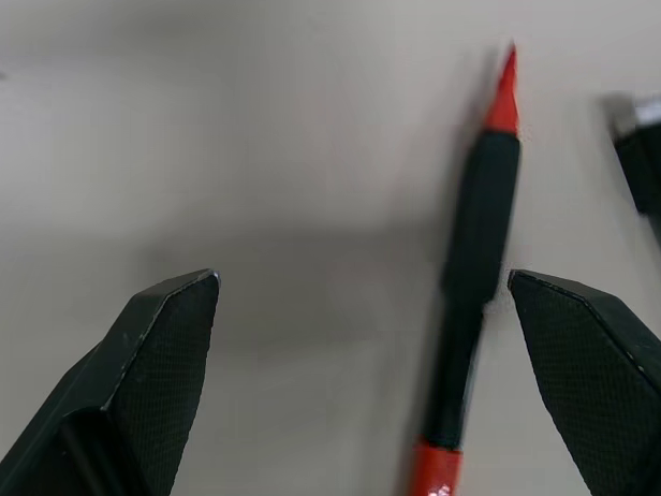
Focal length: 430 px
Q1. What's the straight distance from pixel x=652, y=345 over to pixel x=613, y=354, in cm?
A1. 0.6

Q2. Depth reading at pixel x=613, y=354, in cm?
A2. 6.6

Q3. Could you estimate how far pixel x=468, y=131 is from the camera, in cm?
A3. 11.8

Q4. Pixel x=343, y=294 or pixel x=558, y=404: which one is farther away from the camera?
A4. pixel x=343, y=294

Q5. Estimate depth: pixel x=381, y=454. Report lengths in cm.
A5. 10.8

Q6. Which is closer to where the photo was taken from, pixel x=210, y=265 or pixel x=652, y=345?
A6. pixel x=652, y=345

